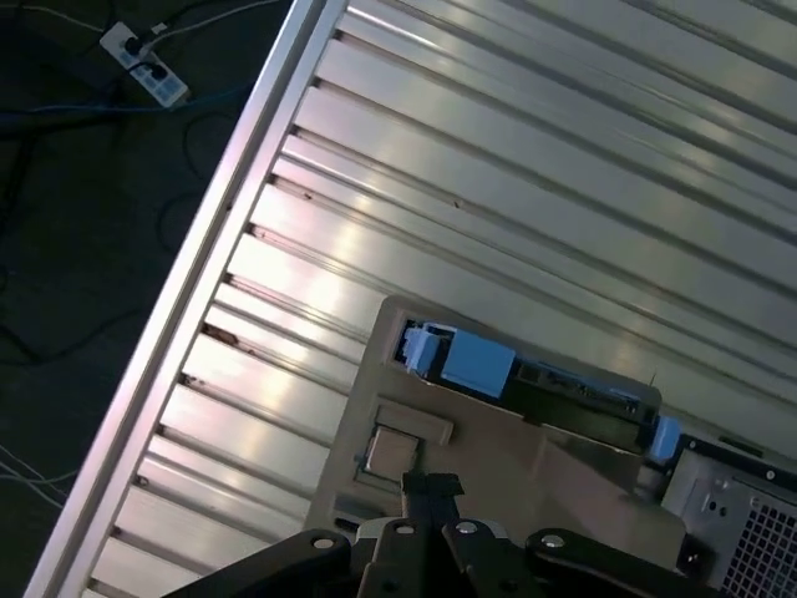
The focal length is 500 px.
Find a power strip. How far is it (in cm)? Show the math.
Location: (167, 90)
Opposite edges: (134, 77), (156, 55)
Span in pixels = sqrt((156 - 134)^2 + (77 - 55)^2) = 31 px
Actual span ≈ 7.4 cm
Distance from the camera = focal length * actual span / span in pixels = 500 * 7.4 / 31 = 119.4 cm
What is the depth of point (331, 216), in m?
0.363
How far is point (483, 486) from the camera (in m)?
0.352
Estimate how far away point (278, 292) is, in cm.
36.0
